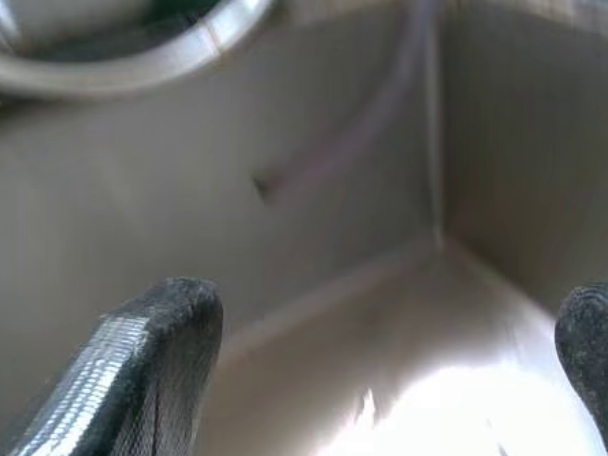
- What's the z-distance of the surface at 149,300 from the camera? Tell me briefly.
- Maybe 3.3 inches.
- Let me know the depth of the surface at 181,180. Tell me briefly.
- Somewhere near 13.1 inches.
- Answer this for the image: the surface at 96,338 closer to the camera than the surface at 338,36?
- yes
